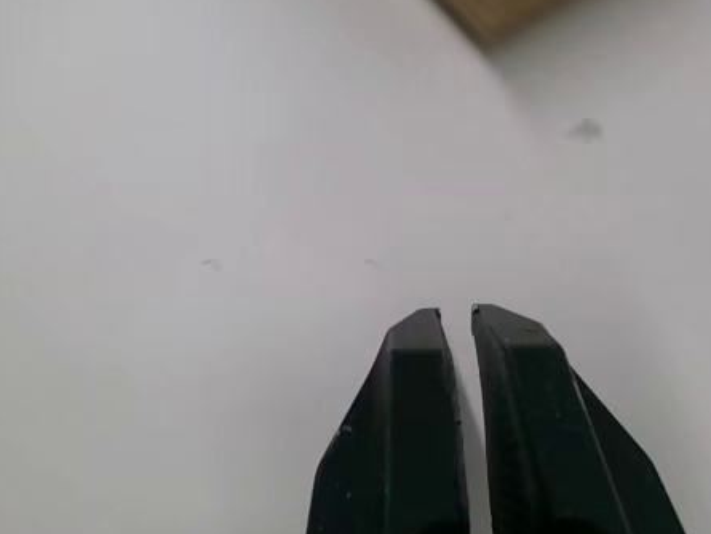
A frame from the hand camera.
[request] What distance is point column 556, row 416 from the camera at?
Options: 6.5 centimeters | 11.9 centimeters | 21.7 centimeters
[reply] 6.5 centimeters
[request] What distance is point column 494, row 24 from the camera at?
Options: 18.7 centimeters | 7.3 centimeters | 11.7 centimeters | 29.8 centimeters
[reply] 11.7 centimeters
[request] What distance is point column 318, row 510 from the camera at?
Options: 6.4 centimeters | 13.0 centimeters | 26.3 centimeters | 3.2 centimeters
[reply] 6.4 centimeters
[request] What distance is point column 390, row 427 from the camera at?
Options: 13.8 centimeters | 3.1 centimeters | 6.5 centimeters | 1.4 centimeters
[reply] 6.5 centimeters
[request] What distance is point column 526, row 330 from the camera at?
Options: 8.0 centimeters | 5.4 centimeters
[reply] 8.0 centimeters
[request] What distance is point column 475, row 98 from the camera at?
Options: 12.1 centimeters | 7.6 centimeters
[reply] 12.1 centimeters
